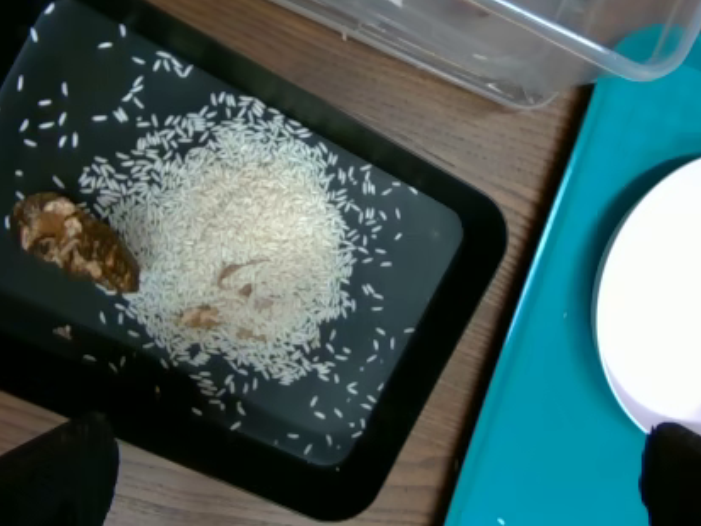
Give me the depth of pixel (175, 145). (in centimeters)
It's about 28.8 cm away.
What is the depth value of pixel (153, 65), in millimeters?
Looks like 283 mm.
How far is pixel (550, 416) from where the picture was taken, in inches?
About 13.0 in.
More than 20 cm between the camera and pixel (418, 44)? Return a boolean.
true
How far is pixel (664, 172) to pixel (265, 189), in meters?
It's about 0.238 m.
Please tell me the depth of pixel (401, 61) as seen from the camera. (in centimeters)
Approximately 30.1 cm.
